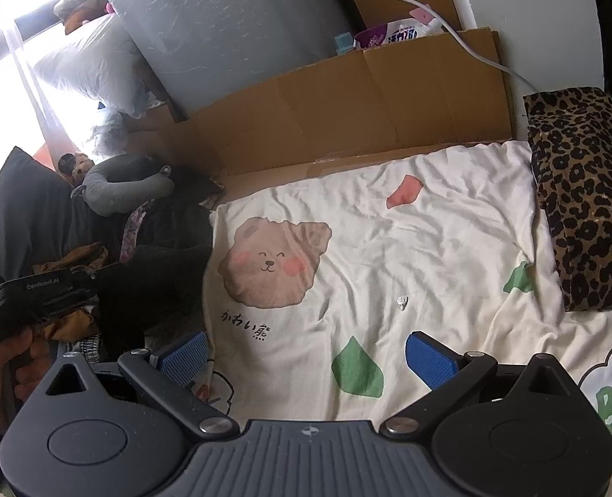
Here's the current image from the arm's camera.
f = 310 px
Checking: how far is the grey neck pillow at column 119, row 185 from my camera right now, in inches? 29.0 in
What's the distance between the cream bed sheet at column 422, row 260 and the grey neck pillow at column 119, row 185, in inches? 29.8 in
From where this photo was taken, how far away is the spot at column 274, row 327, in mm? 439 mm
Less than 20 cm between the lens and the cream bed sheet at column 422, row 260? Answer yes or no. no
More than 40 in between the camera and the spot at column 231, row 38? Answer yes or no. no
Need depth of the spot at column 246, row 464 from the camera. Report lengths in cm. 4.5 cm
